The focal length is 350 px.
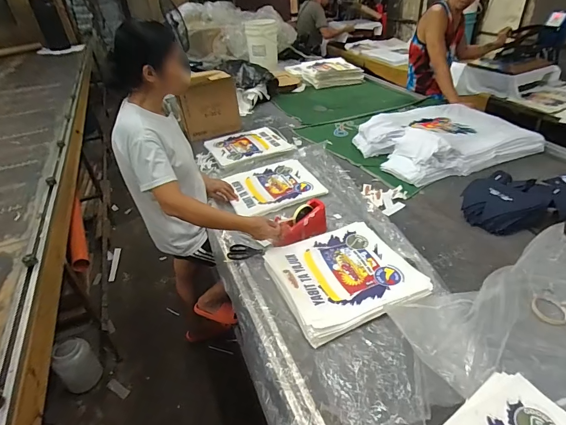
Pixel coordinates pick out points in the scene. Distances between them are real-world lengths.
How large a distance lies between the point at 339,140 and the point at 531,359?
1.316 metres

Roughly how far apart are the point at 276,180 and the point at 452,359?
0.966m

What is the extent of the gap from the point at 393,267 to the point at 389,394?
384mm

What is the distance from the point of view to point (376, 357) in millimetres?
830

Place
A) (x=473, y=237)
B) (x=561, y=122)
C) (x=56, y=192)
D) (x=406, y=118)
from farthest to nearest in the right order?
(x=561, y=122)
(x=406, y=118)
(x=56, y=192)
(x=473, y=237)

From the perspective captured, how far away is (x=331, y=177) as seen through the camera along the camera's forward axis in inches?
58.29

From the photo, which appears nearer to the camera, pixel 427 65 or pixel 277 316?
pixel 277 316

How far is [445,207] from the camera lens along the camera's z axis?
129.1 cm

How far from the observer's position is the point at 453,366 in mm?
755

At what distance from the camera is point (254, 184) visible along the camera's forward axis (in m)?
1.488

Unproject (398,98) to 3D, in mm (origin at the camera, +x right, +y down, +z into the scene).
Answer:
(780, -769, 2313)

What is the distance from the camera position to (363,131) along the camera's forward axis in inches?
67.27

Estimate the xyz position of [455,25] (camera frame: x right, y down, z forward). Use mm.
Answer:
(1117, -1208, 2217)

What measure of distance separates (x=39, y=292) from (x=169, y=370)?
2.998 feet

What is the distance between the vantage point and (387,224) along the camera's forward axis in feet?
3.902

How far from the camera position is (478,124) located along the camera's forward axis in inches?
69.03

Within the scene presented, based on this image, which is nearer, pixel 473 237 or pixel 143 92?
pixel 143 92

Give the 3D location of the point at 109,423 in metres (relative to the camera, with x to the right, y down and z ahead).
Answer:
(-0.773, 0.941, 1.546)

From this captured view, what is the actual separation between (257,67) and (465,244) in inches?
72.84

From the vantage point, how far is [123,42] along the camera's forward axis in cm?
101.8

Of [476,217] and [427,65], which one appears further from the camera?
[427,65]

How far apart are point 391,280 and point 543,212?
0.703 m

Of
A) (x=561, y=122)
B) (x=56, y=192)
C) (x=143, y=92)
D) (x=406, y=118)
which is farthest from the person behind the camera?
(x=561, y=122)
